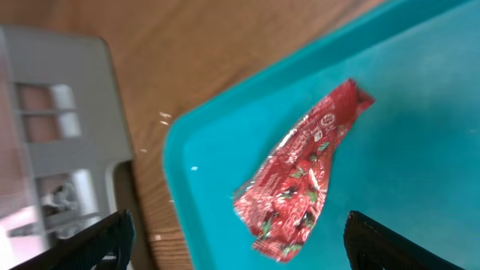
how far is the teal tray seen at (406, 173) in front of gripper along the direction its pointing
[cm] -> 5.3 cm
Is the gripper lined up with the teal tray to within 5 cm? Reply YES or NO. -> NO
